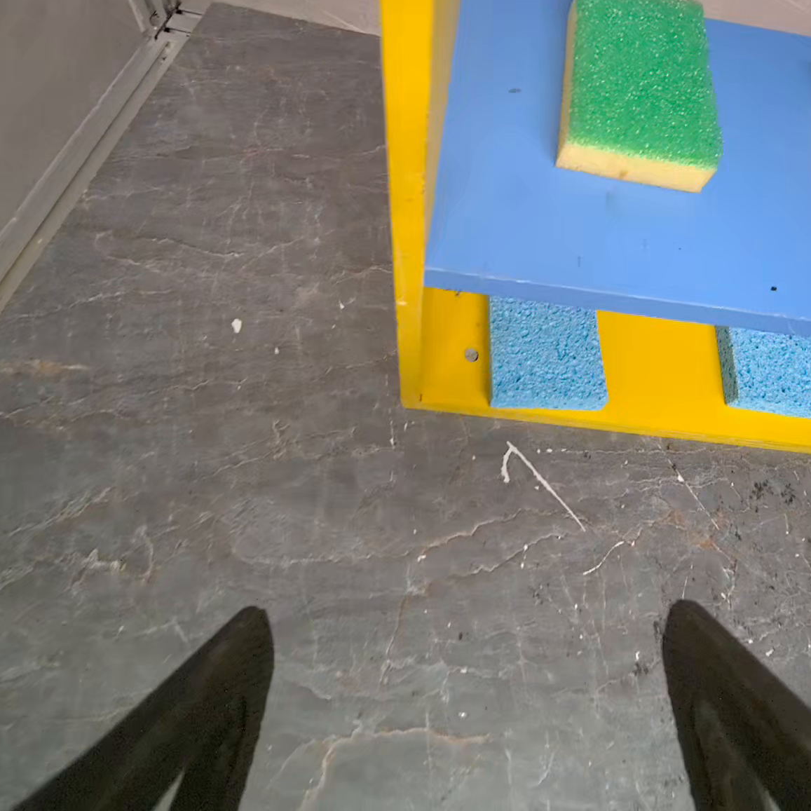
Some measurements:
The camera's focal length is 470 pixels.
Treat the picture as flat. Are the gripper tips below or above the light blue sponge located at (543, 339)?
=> In the picture, the gripper tips are below the light blue sponge located at (543, 339).
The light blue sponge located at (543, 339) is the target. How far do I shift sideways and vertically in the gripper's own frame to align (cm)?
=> The sideways and vertical offset from the gripper's axis to the light blue sponge located at (543, 339) is 5 centimetres right and 4 centimetres down.
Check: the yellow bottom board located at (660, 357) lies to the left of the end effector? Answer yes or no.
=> No.
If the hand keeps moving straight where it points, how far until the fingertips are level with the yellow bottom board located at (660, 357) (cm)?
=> The yellow bottom board located at (660, 357): 24 centimetres.
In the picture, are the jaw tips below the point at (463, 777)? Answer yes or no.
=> No.
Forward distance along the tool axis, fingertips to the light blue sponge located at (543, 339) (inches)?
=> 9 inches in the pointing direction.
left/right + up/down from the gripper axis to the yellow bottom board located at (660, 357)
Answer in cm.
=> Move the gripper 14 centimetres right and 6 centimetres down.
